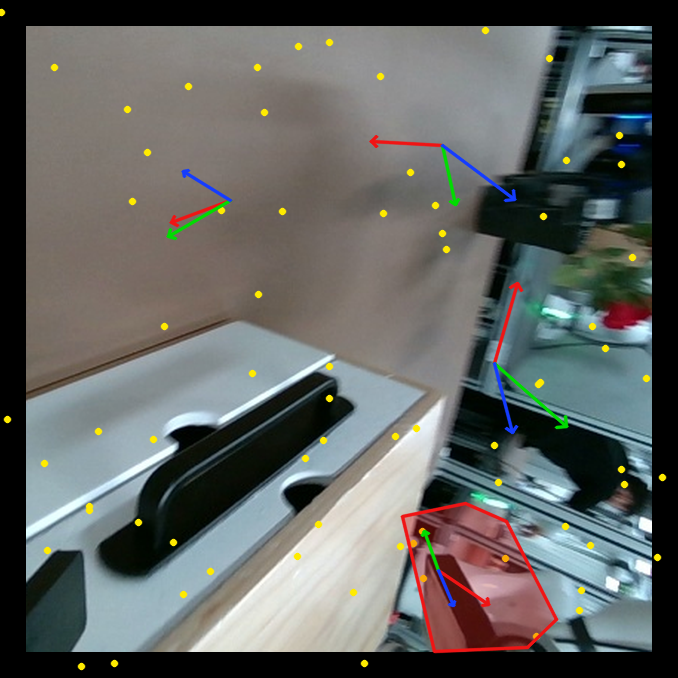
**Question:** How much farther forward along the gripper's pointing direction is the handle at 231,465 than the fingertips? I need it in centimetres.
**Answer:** 12.7

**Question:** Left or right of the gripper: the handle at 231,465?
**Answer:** left

